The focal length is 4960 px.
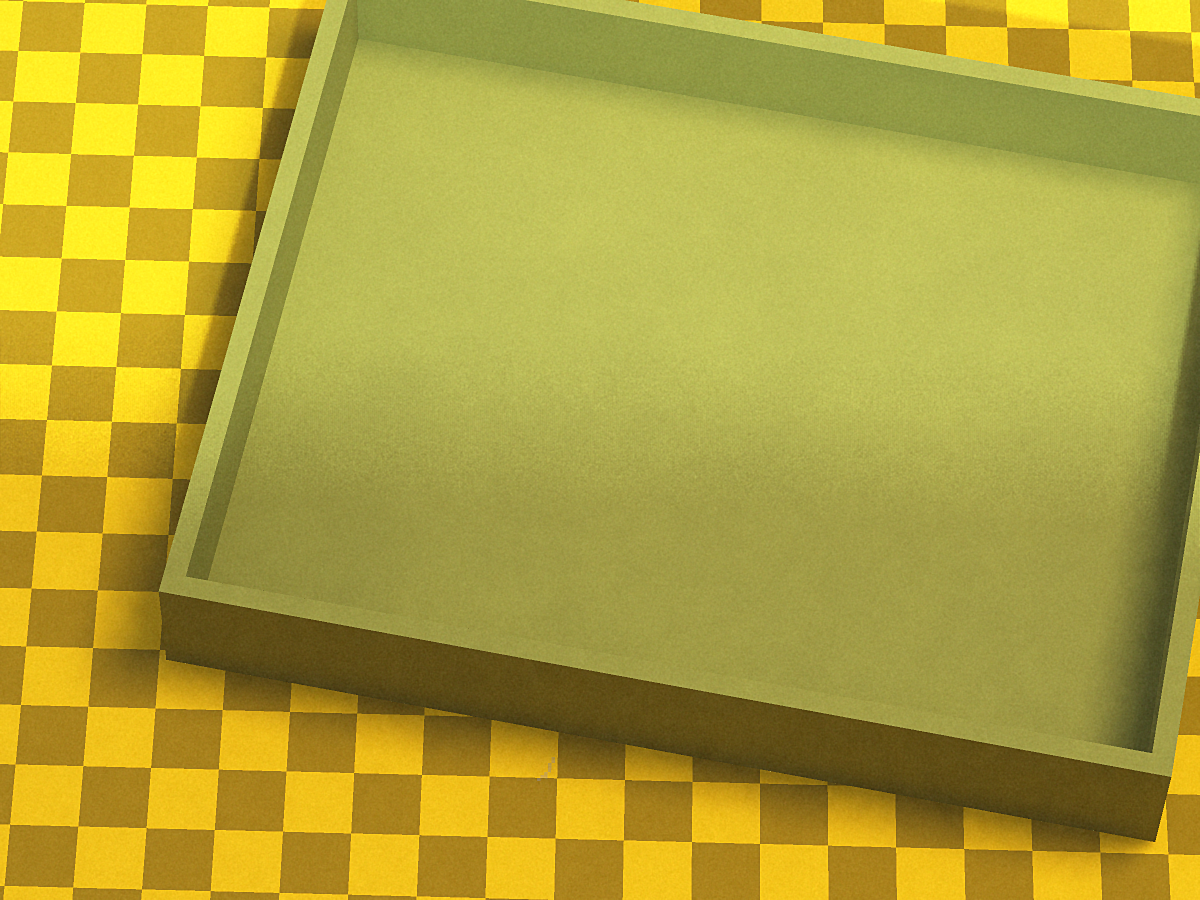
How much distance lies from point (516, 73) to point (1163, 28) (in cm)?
13.2

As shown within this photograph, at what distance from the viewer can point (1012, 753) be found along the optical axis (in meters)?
0.894

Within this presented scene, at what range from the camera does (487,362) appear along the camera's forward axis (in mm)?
960

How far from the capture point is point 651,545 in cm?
94.0

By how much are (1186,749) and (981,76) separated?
14.2cm

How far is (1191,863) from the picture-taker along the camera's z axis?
910 mm

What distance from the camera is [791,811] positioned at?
35.97 inches

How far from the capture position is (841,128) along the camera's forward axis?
99.1cm

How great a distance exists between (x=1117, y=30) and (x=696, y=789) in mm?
196

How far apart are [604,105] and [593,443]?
0.080m

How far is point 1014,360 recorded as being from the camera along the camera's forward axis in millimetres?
963

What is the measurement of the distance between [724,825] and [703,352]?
0.333 ft

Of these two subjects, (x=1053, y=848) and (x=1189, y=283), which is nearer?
(x=1053, y=848)

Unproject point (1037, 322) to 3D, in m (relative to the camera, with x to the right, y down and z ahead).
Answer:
(0.085, -0.025, 0.968)

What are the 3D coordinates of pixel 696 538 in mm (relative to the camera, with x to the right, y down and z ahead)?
(18, 17, 941)

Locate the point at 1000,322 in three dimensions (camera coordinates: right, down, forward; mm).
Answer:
(78, -25, 968)

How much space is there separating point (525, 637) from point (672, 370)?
2.59 inches

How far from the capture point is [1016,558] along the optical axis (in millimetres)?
940

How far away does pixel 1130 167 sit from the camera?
0.986 m
